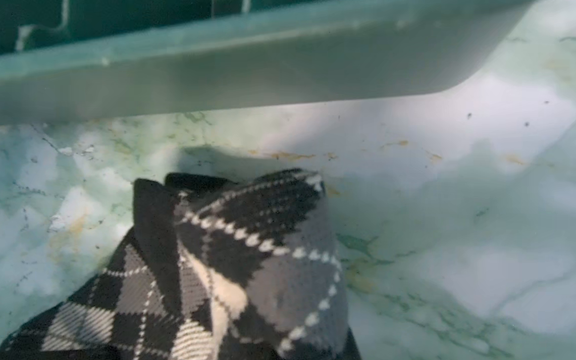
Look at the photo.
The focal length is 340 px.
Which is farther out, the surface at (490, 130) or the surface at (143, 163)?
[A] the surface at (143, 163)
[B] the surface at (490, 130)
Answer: [A]
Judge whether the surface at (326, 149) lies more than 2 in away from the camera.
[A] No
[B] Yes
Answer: [B]
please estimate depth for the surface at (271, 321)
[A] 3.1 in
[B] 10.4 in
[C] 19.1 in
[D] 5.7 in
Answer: [A]
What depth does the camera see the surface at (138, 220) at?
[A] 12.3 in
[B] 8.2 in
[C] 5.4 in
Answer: [C]
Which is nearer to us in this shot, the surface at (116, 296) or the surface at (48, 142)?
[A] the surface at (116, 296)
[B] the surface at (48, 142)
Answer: [A]
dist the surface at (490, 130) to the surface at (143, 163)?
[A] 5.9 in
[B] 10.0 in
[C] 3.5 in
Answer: [A]
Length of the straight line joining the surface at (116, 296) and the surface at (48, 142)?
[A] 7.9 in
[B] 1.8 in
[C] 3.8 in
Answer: [C]
